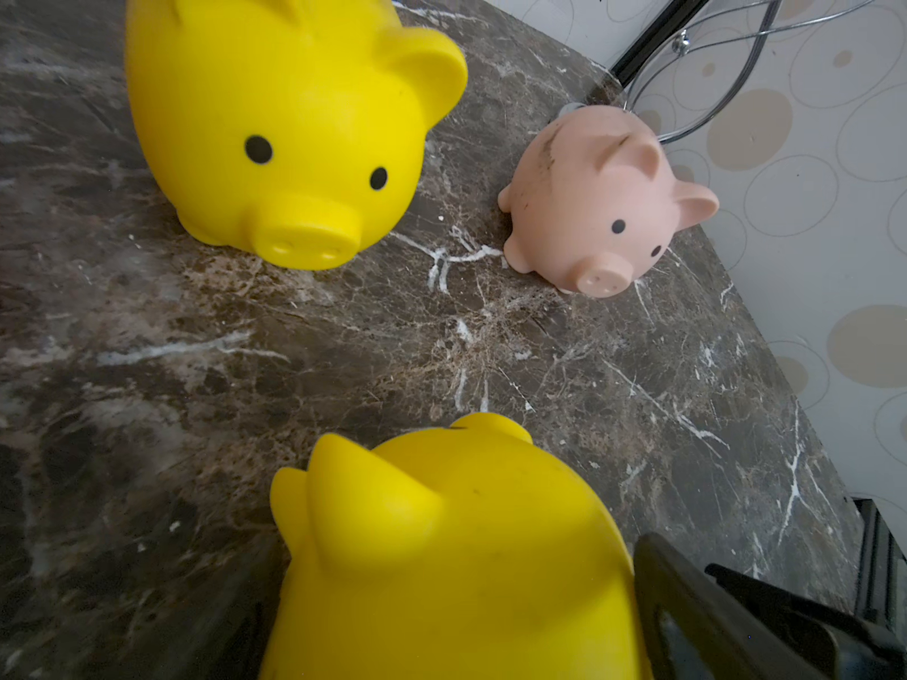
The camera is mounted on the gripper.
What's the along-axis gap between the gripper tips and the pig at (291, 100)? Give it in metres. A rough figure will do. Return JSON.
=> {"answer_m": 0.06}
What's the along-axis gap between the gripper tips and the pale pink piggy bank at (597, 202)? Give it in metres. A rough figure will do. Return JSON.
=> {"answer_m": 0.16}
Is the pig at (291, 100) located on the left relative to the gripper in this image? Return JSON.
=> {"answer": true}
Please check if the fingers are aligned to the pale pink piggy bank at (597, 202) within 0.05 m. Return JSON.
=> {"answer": false}
